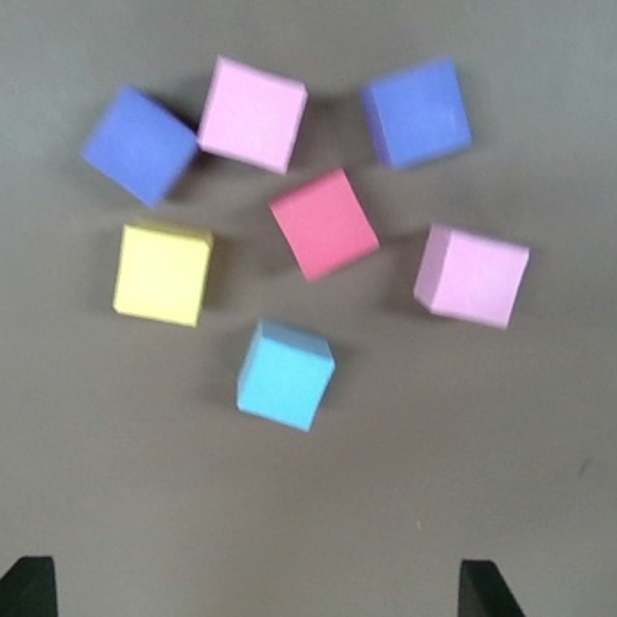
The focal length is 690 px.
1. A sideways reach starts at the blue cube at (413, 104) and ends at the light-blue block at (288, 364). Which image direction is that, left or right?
left
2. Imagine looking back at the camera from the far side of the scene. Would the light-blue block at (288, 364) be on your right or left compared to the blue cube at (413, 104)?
right
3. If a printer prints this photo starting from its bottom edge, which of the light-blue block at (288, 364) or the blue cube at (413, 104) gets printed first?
the light-blue block
